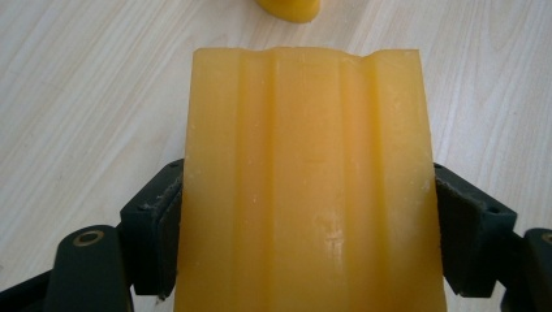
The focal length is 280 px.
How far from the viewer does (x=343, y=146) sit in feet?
0.25

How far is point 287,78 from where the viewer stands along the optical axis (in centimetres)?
7.9

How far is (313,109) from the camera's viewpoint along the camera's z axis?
7.7 cm

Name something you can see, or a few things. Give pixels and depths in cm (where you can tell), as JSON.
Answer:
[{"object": "bowl", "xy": [288, 8]}, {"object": "orange block", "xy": [306, 181], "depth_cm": 7.4}]

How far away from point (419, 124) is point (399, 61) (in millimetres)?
19

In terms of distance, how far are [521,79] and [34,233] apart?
30.6 centimetres

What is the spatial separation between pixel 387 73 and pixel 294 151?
3.5cm

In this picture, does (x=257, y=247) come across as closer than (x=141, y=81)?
Yes

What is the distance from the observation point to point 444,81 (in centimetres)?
17.6

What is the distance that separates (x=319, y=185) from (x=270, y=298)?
0.03 meters

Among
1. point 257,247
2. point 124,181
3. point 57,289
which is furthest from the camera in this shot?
point 124,181

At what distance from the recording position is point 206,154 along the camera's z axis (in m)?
0.08

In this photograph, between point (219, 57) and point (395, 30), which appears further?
point (395, 30)

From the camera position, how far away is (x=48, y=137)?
0.18 m

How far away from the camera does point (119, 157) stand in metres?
0.17

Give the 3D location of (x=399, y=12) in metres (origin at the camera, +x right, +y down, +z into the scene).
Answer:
(0.084, -0.098, 0.192)

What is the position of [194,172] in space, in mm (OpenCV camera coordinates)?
(-22, 4, 76)

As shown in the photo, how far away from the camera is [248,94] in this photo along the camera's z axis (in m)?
0.08
